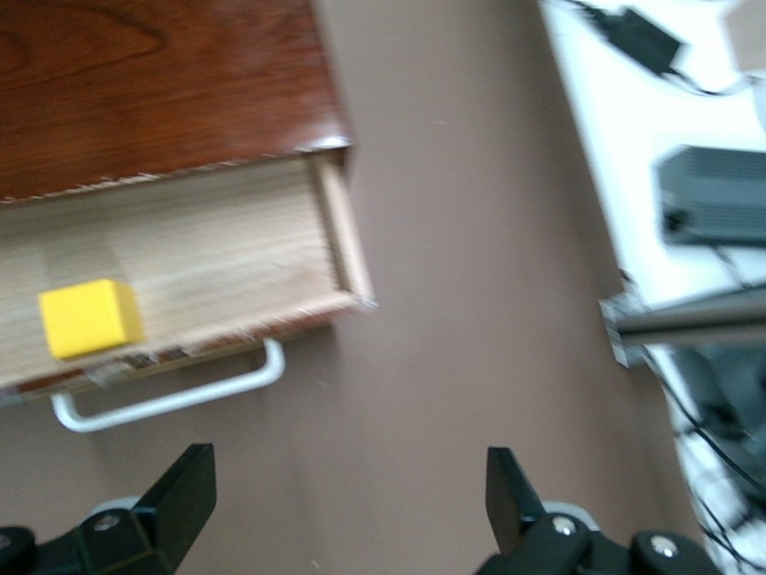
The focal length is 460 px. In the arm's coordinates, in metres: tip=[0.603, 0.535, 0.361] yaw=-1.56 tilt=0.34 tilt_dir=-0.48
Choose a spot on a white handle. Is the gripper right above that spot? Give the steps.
White handle: pixel (272, 370)
Spot straight below the gripper: (321, 400)
Offset right in the picture ≈ -0.045 m
Offset up in the picture ≈ 0.033 m
Picture right, in the arm's axes = (cos(yaw), sin(yaw)) = (cos(-1.56), sin(-1.56)) = (0.011, -1.000)
Picture up, in the arm's axes = (-sin(yaw), cos(yaw)) = (1.000, 0.011)
Move = offset right × picture right + offset up × picture up = -0.045 × (0.011, -1.000) + 0.033 × (1.000, 0.011) = (0.033, 0.045) m
Goal = tip + move = (0.603, 0.535) + (0.033, 0.045) = (0.636, 0.580) m
Length of the move = √(0.033² + 0.045²) = 0.056 m
Lined up (within 0.02 m)? 0.056 ≥ 0.02, so no
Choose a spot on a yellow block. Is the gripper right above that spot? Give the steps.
Yellow block: pixel (91, 316)
Spot straight below the gripper: (321, 400)
Offset right in the picture ≈ -0.170 m
Offset up in the picture ≈ 0.072 m
Picture right, in the arm's axes = (cos(yaw), sin(yaw)) = (cos(-1.56), sin(-1.56)) = (0.011, -1.000)
Picture up, in the arm's axes = (-sin(yaw), cos(yaw)) = (1.000, 0.011)
Move = offset right × picture right + offset up × picture up = -0.170 × (0.011, -1.000) + 0.072 × (1.000, 0.011) = (0.070, 0.171) m
Goal = tip + move = (0.603, 0.535) + (0.070, 0.171) = (0.673, 0.706) m
Length of the move = √(0.070² + 0.171²) = 0.185 m
Lined up (within 0.02 m)? 0.185 ≥ 0.02, so no
